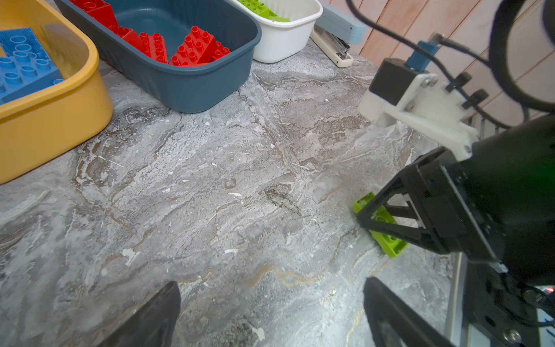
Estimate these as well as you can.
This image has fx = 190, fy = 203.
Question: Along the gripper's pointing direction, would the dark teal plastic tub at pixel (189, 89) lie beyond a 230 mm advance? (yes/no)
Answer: No.

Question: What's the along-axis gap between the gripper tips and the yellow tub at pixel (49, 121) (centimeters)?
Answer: 10.1

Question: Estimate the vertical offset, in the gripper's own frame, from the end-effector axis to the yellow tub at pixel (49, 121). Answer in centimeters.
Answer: up by 5.7

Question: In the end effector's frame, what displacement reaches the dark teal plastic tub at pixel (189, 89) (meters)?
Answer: left by 0.086, then up by 0.074, then forward by 0.166

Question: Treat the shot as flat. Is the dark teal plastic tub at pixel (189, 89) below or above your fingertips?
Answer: Above.

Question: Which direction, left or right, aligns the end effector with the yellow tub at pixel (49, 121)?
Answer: left

